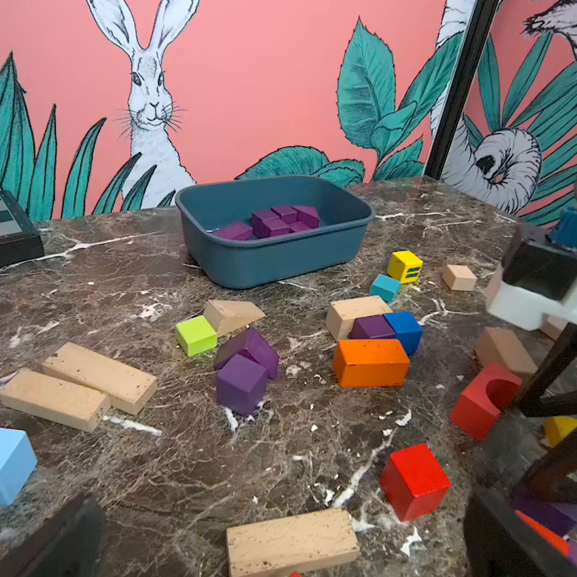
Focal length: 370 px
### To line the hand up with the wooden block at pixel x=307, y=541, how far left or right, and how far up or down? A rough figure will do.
15mm right; 125mm down

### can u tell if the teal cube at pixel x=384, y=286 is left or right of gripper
Right

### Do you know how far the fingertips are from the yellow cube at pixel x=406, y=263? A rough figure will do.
408mm

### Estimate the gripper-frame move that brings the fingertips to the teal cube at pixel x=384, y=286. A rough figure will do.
122mm right; 98mm down; 337mm forward

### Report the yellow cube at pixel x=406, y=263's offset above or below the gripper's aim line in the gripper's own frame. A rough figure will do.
83mm down

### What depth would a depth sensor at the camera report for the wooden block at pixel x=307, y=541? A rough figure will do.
213mm

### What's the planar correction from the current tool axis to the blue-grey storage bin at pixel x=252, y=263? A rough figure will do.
32mm left; 64mm down

